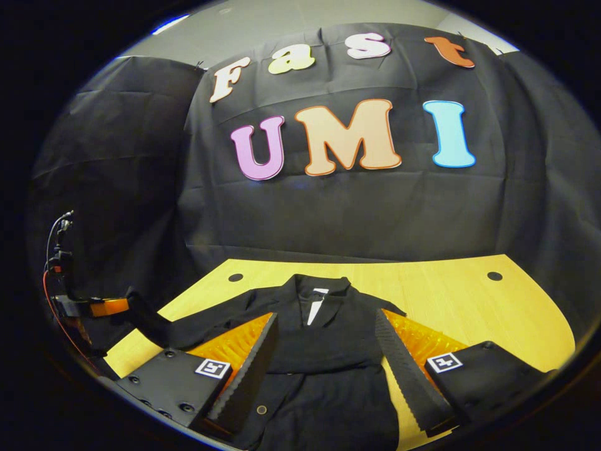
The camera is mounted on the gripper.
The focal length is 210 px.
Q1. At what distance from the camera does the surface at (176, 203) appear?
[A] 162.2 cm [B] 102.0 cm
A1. B

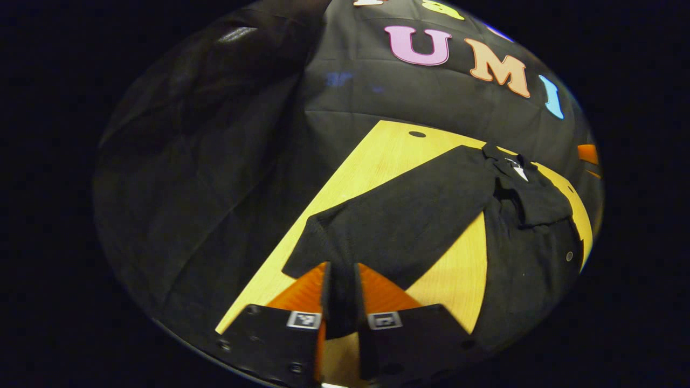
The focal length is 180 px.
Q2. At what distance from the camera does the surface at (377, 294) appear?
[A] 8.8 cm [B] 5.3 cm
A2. A

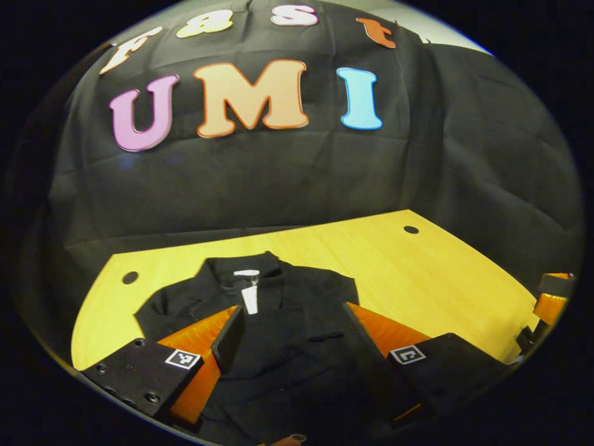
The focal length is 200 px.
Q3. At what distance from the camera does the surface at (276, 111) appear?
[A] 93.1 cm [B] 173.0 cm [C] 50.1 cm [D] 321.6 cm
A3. C

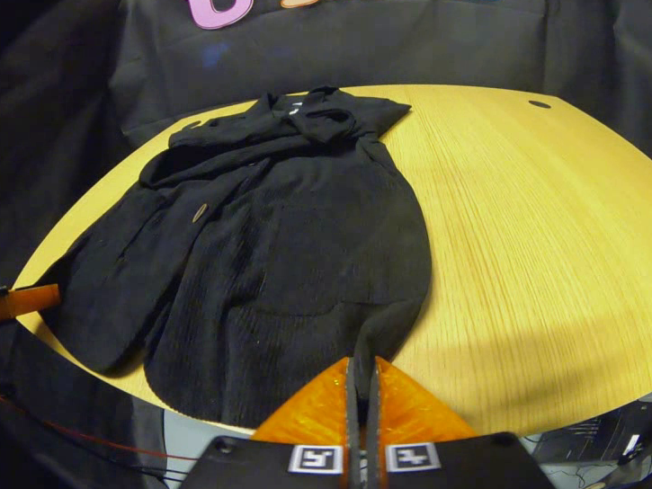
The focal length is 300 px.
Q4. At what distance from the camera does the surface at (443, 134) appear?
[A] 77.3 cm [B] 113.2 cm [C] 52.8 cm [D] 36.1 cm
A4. D

